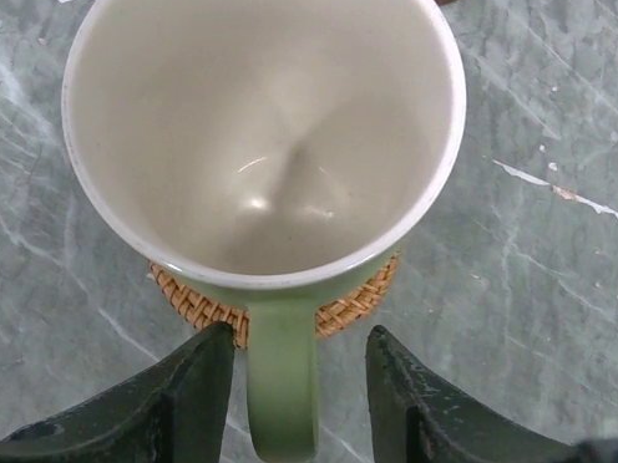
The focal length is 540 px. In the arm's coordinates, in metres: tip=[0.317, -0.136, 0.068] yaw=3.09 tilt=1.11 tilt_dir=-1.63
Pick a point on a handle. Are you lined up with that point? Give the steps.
Handle: pixel (283, 359)
Going straight down, the gripper lands at: (298, 331)
Gap right in the image ≈ -0.003 m
Gap up in the image ≈ -0.009 m
Image right, in the arm's axes = (cos(yaw), sin(yaw)) = (cos(3.09), sin(3.09)) = (-0.999, 0.052)
Image up, in the arm's axes = (-sin(yaw), cos(yaw)) = (-0.052, -0.999)
Move = gap right · image right + gap up · image up = -0.003 · (-0.999, 0.052) + (-0.009) · (-0.052, -0.999) = (0.003, 0.009) m
Target = tip + move = (0.317, -0.136) + (0.003, 0.009) = (0.320, -0.127) m
Distance to move = √(0.003² + 0.009²) = 0.009 m
Lined up (within 0.02 m)? 0.009 < 0.02, so yes
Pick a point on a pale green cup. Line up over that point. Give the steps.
Pale green cup: pixel (264, 87)
Going straight down, the gripper lands at: (298, 331)
Gap right in the image ≈ -0.011 m
Gap up in the image ≈ 0.069 m
Image right, in the arm's axes = (cos(yaw), sin(yaw)) = (cos(3.09), sin(3.09)) = (-0.999, 0.052)
Image up, in the arm's axes = (-sin(yaw), cos(yaw)) = (-0.052, -0.999)
Move = gap right · image right + gap up · image up = -0.011 · (-0.999, 0.052) + 0.069 · (-0.052, -0.999) = (0.007, -0.070) m
Target = tip + move = (0.317, -0.136) + (0.007, -0.070) = (0.324, -0.206) m
Distance to move = √(0.007² + (-0.070)²) = 0.070 m
Lined up to begin with (within 0.02 m)? 0.070 ≥ 0.02, so no
